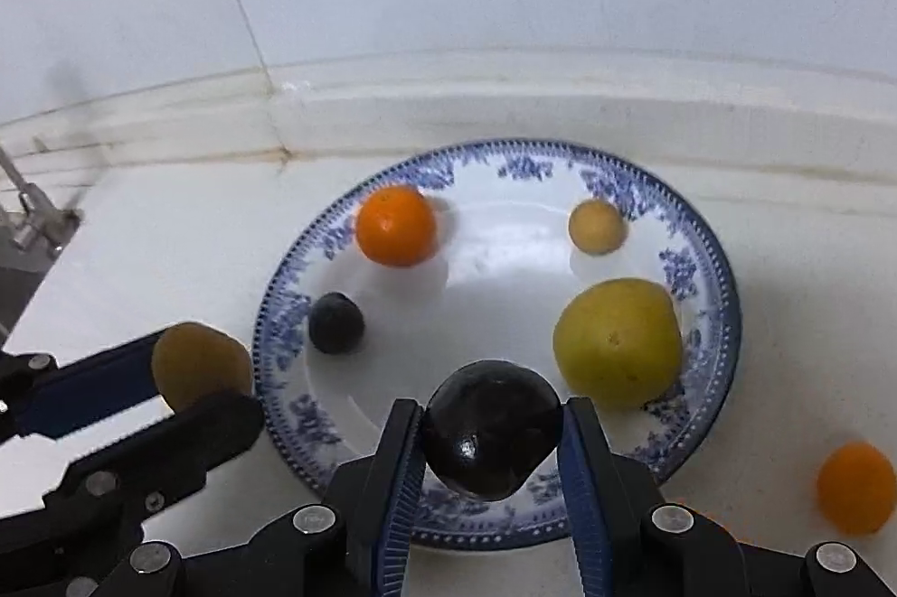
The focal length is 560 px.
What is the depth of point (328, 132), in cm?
34.1
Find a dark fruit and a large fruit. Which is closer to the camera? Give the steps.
Dark fruit: pixel (495, 419), depth: about 10.8 cm
Large fruit: pixel (616, 342), depth: about 18.6 cm
Compare the depths: 10.8 < 18.6
Closer to the camera: dark fruit
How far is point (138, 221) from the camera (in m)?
0.345
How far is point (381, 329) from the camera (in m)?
0.252
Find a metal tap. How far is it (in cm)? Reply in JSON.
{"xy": [48, 224], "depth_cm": 35.1}
